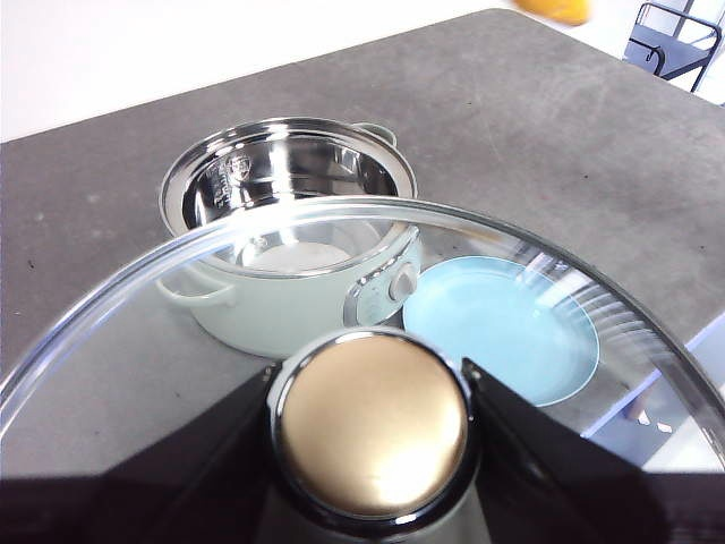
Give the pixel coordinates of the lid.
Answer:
(374, 227)

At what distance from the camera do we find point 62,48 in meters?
0.719

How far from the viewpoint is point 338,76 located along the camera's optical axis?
36.42 inches

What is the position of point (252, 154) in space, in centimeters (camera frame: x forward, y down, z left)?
(55.4, -12.7, 12.8)

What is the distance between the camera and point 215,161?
528 millimetres

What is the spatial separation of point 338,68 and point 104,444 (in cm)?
74.7

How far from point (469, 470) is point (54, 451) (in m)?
0.444

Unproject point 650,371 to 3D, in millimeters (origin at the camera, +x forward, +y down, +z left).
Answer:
(180, 34, -97)

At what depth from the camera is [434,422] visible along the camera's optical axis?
9.8cm

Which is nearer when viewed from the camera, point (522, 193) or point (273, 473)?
point (273, 473)

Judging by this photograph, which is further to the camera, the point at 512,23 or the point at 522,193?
the point at 512,23

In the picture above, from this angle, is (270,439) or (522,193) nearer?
(270,439)

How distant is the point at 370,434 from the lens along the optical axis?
0.316ft

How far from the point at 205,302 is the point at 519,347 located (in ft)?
1.006

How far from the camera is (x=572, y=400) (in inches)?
19.74

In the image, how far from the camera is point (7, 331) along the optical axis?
1.723 ft

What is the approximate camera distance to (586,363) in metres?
0.508

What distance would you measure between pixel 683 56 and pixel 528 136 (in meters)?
1.584
